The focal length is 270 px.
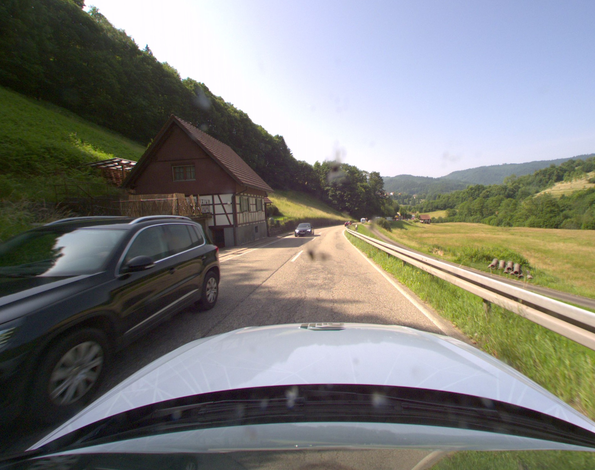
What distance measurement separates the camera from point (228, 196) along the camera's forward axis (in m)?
17.9

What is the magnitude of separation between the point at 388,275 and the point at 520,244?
82858 mm

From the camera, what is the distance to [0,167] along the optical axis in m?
14.5

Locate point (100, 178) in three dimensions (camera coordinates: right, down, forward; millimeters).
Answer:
(-12970, -3736, 18726)

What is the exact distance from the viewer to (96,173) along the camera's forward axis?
64.9 feet

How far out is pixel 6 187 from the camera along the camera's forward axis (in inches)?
516

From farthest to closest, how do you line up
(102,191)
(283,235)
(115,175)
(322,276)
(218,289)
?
1. (283,235)
2. (115,175)
3. (102,191)
4. (322,276)
5. (218,289)

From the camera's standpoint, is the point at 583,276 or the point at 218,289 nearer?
the point at 218,289

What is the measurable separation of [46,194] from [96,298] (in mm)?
16402

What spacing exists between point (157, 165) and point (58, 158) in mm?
6412

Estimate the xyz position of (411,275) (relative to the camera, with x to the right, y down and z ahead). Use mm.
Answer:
(2845, 989, 6526)

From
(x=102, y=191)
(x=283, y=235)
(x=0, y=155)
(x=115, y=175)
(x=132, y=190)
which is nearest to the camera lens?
(x=0, y=155)

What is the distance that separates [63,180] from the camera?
1610cm

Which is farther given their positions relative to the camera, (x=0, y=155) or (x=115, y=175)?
(x=115, y=175)

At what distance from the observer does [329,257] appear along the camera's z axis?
448 inches

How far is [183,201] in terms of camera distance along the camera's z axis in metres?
15.0

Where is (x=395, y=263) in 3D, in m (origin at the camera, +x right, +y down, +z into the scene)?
(2.96, 0.85, 7.89)

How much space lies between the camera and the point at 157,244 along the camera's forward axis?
15.5ft

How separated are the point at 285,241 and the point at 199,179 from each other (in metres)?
7.70

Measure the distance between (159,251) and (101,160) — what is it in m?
22.9

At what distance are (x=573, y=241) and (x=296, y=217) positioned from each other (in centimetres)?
8280

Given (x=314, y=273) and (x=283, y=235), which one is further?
(x=283, y=235)

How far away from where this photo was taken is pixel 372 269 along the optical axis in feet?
27.6
